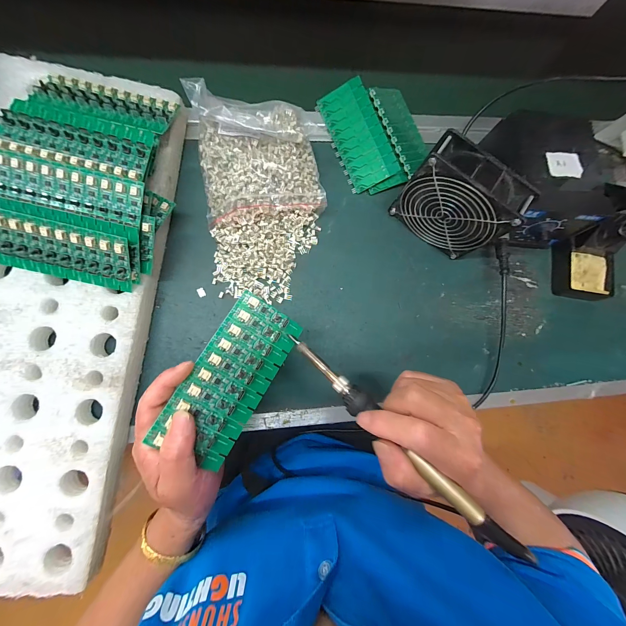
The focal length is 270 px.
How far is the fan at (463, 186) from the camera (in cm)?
33.1
